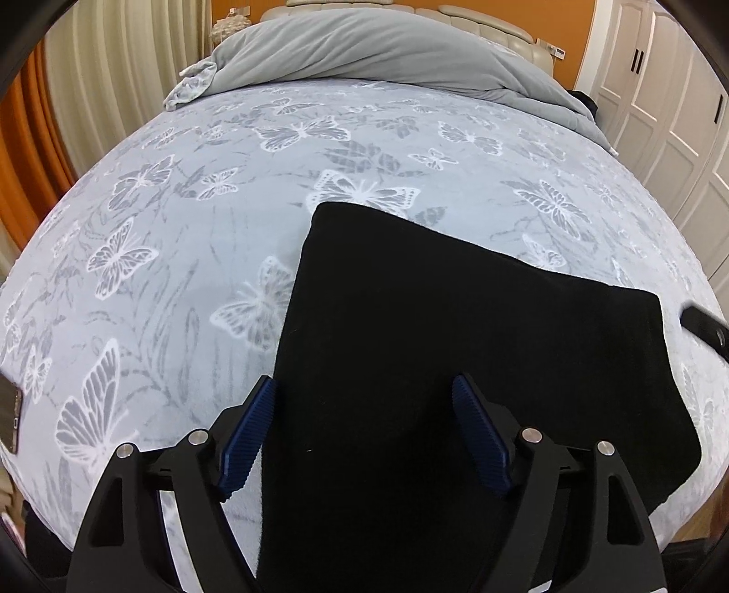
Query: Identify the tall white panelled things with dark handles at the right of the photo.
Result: They are cupboard or wardrobe doors.
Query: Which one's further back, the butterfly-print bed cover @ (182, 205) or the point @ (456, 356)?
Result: The butterfly-print bed cover
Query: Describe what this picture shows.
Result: A black, two-fingered gripper with blue pads reaches toward a piece of black fabric spread on a bed with a pale grey butterfly-print cover, with curtains and white cupboards in the background.
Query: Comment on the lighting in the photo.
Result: The scene is brightly and fairly evenly lit, though the black fabric shows little detail.
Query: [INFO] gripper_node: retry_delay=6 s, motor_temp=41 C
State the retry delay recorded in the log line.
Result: 6 s
